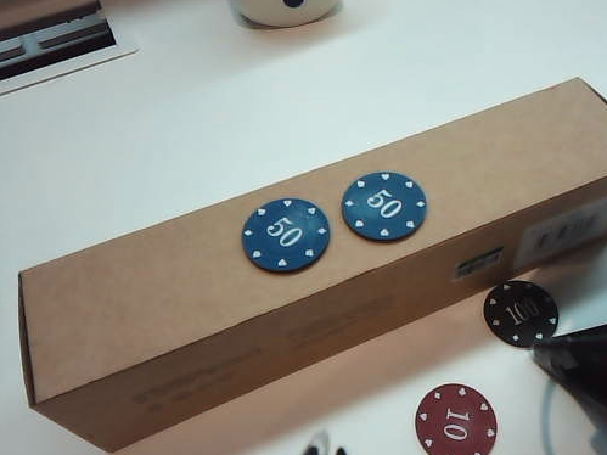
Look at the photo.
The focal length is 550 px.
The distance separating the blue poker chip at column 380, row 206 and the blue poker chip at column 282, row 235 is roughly 45 mm.
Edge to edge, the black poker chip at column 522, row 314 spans 38 mm.
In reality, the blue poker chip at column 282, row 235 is 38 mm wide.
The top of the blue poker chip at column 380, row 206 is 70 mm above the table.
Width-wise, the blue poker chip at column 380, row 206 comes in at 38 mm.
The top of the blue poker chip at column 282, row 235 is 69 mm above the table.
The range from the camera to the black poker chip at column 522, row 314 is 294 mm.
